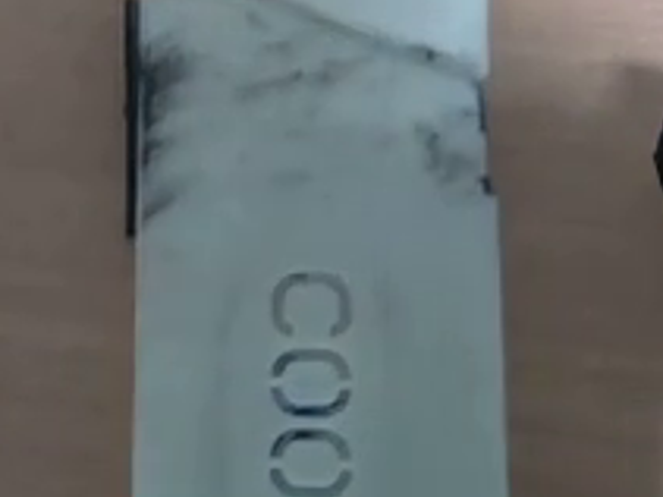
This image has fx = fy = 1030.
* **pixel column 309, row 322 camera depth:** 0.125 m.
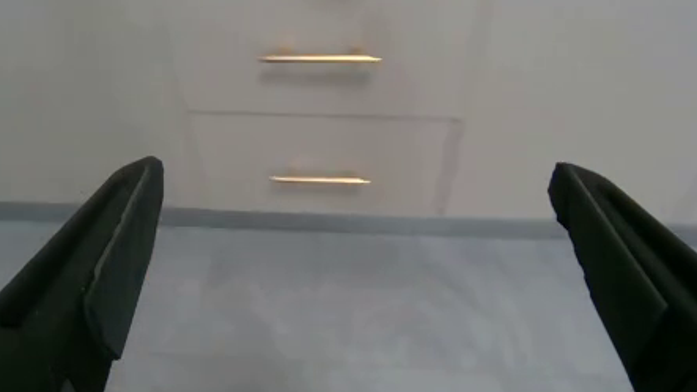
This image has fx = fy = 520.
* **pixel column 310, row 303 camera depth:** 0.911 m.
